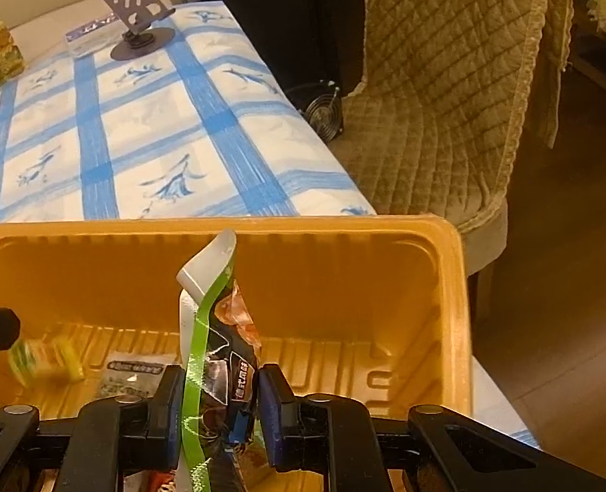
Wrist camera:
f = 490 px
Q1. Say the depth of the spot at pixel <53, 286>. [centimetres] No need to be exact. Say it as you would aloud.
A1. Twenty-eight centimetres.

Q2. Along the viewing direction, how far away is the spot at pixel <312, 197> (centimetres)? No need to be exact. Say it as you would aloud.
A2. Thirty-four centimetres.

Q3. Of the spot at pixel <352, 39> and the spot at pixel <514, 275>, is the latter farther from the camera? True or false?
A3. False.

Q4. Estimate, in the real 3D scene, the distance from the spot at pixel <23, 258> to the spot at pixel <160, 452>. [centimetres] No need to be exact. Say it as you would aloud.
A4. Twenty-three centimetres.

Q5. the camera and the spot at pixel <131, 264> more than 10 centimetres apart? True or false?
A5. True.

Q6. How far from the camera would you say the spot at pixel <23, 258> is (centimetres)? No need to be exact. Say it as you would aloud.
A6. Twenty-seven centimetres.

